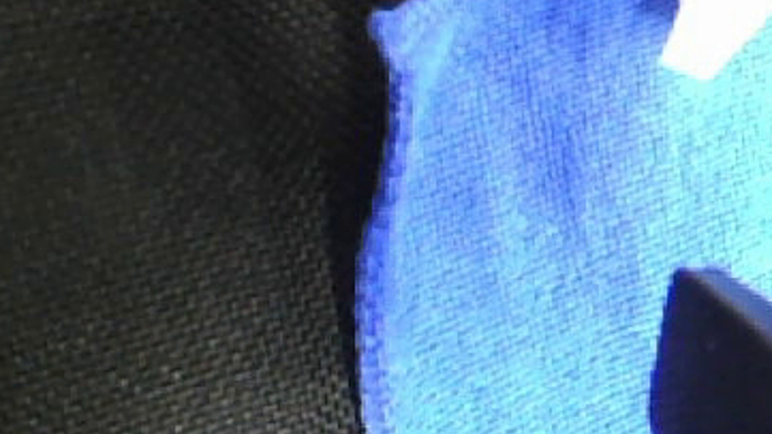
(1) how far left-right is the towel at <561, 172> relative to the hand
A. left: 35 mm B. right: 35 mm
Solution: B
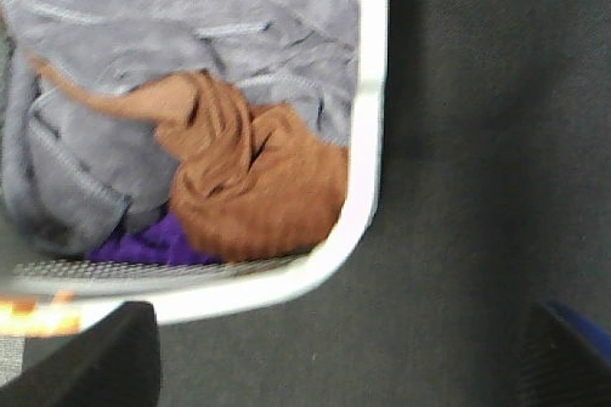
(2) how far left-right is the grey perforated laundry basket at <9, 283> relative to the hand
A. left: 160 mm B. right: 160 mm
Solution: A
